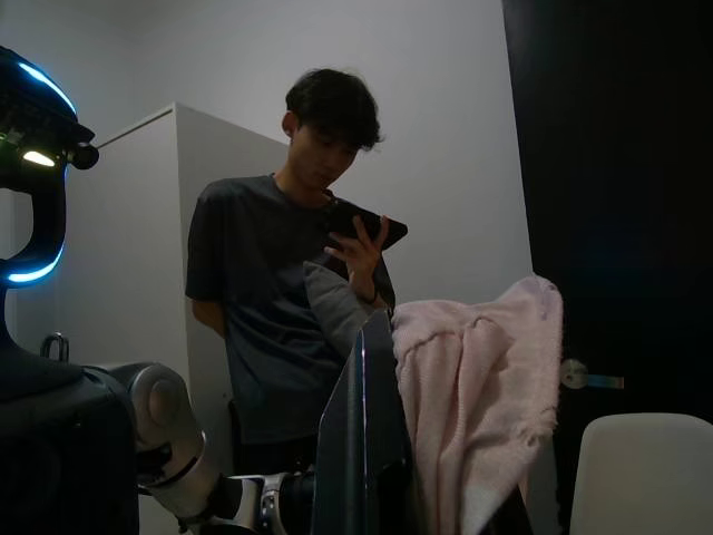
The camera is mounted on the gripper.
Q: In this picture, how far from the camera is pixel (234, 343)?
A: Estimated at 0.962 m.
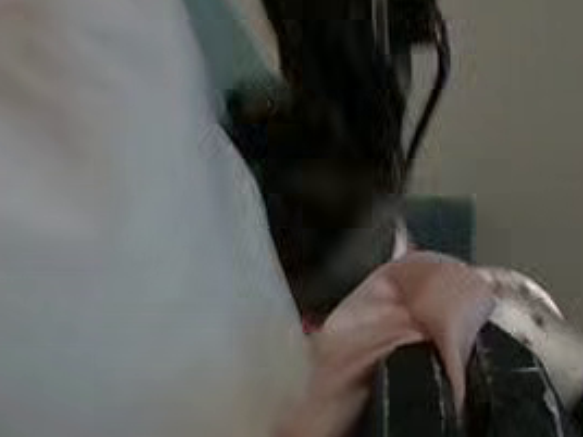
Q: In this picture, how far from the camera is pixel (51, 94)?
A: Estimated at 0.144 m.
